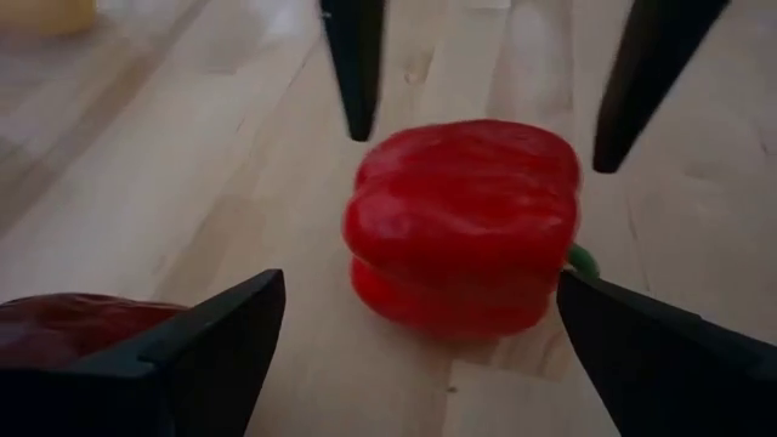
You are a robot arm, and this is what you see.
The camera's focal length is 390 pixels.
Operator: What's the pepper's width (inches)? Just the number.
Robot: 2.8
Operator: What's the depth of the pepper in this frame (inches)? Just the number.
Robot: 4.6
